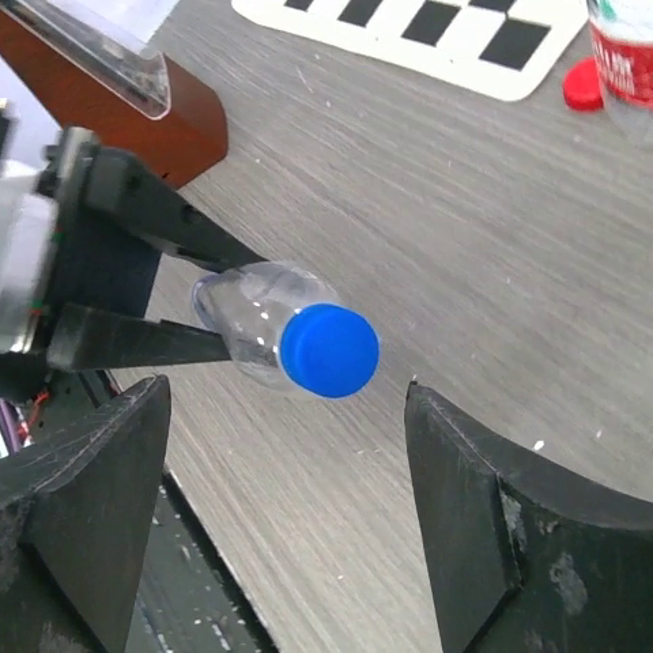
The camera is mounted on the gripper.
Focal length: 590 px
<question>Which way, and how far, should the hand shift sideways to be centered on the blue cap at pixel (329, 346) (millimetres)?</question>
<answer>right 14 mm</answer>
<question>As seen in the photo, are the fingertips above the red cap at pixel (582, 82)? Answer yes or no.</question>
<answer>no</answer>
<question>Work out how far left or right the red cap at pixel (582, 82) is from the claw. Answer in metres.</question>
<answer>right 0.171 m</answer>
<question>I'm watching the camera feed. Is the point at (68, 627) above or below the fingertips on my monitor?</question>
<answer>below</answer>
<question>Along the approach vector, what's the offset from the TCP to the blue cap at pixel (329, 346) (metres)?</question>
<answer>0.033 m</answer>
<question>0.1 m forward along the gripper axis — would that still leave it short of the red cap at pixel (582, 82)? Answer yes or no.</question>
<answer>yes</answer>
